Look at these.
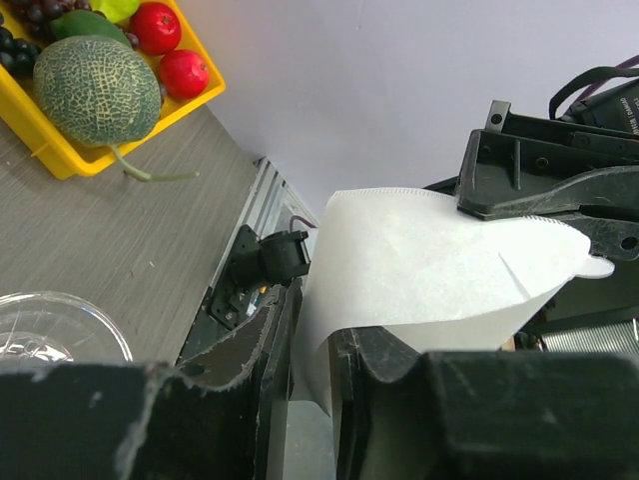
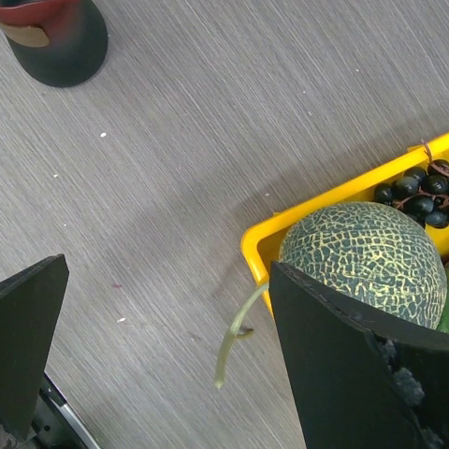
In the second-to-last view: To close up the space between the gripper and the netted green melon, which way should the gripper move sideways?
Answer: Left
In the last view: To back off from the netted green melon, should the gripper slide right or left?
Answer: Left
